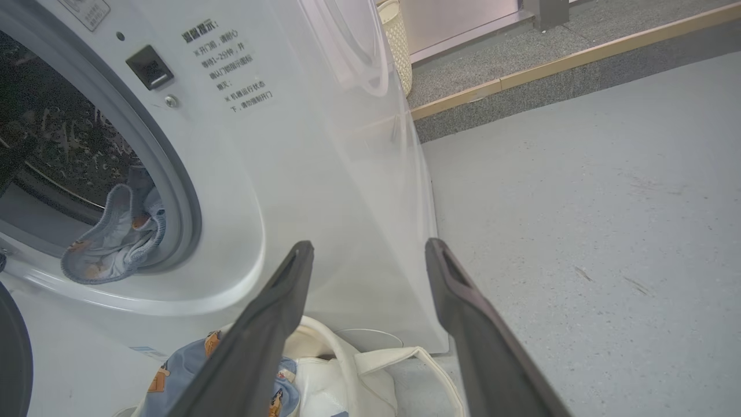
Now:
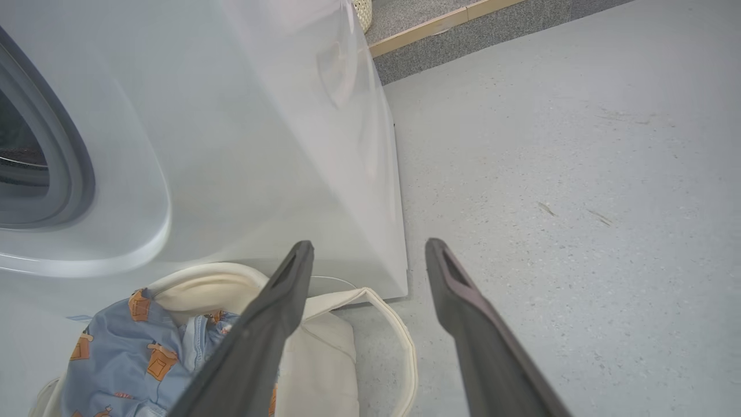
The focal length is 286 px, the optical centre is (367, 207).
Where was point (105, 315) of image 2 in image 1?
[183, 354]
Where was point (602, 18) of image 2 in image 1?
[630, 89]
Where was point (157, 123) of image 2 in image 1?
[276, 208]
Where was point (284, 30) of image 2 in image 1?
[370, 136]
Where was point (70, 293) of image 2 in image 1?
[143, 327]
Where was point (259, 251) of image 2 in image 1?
[325, 305]
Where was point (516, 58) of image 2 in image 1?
[547, 124]
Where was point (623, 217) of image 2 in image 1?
[659, 286]
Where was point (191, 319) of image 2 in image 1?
hidden
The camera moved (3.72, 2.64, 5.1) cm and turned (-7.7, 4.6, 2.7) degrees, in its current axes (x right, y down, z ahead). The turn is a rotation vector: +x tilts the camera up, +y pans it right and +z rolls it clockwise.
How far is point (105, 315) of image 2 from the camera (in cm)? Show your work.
Match in image 1: (183, 354)
Lens distortion: too large to triangulate
Depth by eye ≈ 30.3 cm
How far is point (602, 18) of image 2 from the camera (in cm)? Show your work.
Match in image 1: (630, 89)
Lens distortion: too large to triangulate
Depth by eye ≈ 67.3 cm
